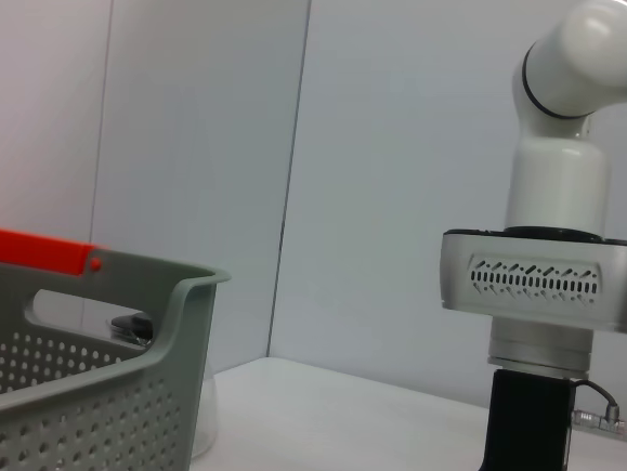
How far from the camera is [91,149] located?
0.618m

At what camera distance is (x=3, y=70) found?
52.4 centimetres

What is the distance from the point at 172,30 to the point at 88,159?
17.9 cm

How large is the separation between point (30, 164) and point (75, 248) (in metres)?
0.134

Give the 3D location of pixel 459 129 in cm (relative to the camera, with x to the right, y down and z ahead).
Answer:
(19.7, -14.3, 90.0)

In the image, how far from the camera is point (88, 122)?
611mm

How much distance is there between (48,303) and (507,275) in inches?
16.16

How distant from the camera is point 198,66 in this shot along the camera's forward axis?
748mm

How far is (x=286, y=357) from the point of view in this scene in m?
0.988

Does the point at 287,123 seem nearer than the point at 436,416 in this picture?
No

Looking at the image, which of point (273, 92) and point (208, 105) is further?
point (273, 92)

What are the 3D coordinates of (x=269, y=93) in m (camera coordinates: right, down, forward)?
(-0.060, -0.193, 0.897)

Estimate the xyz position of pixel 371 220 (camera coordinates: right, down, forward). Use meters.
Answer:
(0.083, -0.022, 0.942)

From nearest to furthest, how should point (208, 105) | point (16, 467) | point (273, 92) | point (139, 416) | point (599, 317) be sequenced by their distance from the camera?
point (16, 467) < point (139, 416) < point (599, 317) < point (208, 105) < point (273, 92)

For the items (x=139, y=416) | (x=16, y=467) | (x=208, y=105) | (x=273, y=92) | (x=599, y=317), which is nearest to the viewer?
(x=16, y=467)

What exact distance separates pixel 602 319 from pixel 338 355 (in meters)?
0.591

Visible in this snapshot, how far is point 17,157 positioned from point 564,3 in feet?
2.241

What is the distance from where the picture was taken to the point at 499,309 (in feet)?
1.389

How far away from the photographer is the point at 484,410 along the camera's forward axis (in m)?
0.858

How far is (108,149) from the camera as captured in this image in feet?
2.094

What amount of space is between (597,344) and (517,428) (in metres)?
0.476

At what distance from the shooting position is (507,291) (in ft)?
1.384

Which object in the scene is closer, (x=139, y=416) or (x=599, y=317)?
(x=139, y=416)
